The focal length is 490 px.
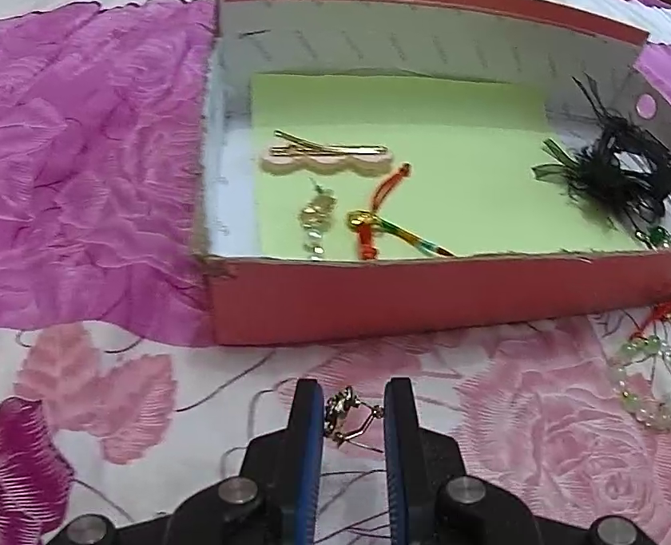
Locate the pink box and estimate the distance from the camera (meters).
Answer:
(438, 289), 0.161 meters

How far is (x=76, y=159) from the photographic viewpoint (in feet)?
0.779

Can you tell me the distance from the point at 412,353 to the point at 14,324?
0.154 m

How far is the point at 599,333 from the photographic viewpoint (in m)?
0.194

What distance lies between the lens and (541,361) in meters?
0.183

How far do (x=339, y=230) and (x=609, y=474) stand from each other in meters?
0.152

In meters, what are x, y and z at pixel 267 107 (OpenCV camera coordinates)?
(-0.039, -0.094, 0.268)

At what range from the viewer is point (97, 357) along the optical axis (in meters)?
0.153

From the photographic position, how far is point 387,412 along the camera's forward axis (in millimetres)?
110

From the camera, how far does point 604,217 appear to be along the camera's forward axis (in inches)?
9.56

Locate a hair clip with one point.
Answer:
(330, 158)

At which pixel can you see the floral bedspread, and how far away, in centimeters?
[38, 423], 13.3 centimeters

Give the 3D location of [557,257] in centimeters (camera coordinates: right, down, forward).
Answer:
(7.5, -0.5, 15.4)

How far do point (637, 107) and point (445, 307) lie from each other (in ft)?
0.781

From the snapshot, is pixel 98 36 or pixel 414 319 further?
pixel 98 36

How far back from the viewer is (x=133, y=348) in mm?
165

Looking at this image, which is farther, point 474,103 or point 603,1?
point 603,1

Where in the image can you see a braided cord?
(399, 230)

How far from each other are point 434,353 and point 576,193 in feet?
0.474

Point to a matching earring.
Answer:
(316, 217)

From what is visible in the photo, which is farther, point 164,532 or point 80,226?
point 80,226

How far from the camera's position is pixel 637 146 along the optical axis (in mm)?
232

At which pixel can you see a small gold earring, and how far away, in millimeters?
(346,413), 159 millimeters
